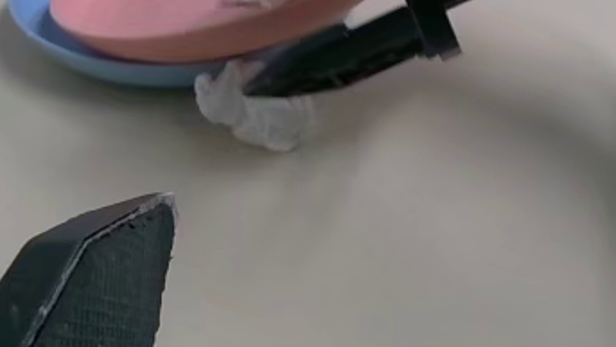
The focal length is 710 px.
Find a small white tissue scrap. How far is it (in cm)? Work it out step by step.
Position in the image: (275, 124)
Opposite edges: (198, 77), (305, 136)
Span in pixels = √((305 - 198)² + (136 - 77)²) = 122 px
Actual span ≈ 5.6 cm
Depth = focal length · actual span / span in pixels = 710 · 5.6 / 122 = 32.6 cm
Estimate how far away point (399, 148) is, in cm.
31.3
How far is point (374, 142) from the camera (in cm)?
31.6
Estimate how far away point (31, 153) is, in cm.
31.2
